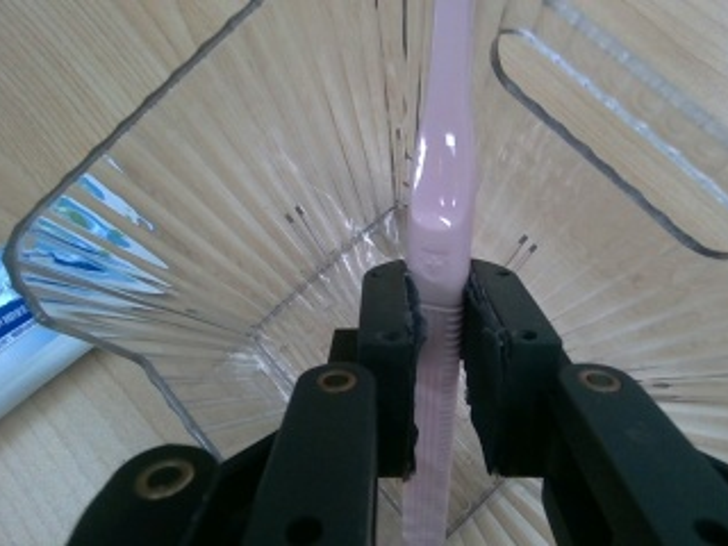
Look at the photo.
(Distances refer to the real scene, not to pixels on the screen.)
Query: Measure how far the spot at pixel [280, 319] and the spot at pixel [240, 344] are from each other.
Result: approximately 1.7 cm
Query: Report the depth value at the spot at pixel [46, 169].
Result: approximately 20.8 cm
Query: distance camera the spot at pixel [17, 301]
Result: approximately 17.4 cm
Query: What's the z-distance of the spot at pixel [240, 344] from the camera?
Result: approximately 18.2 cm
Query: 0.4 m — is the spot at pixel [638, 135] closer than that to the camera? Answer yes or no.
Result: yes
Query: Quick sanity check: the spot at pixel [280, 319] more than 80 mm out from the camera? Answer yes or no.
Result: yes
